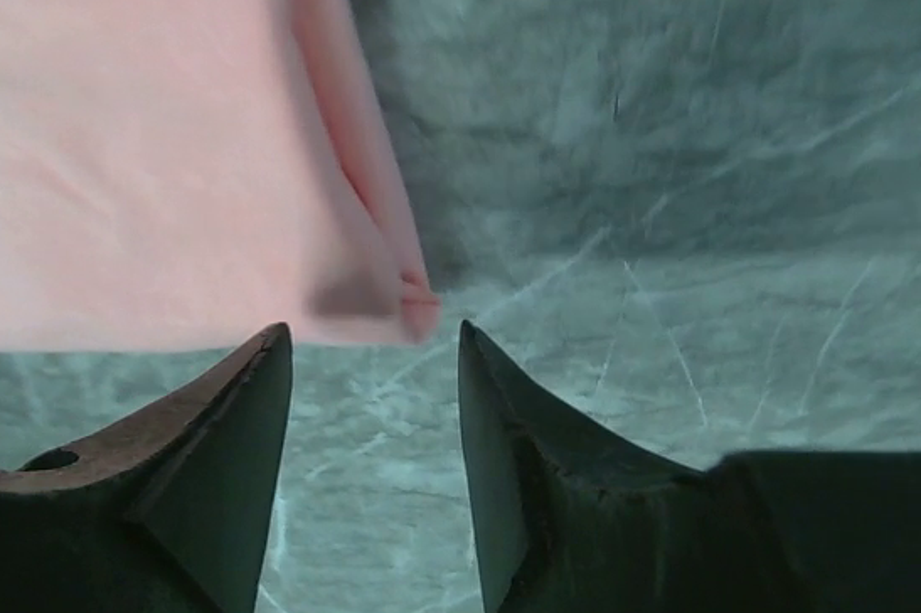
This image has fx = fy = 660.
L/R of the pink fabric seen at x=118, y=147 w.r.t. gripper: left
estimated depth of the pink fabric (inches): 6
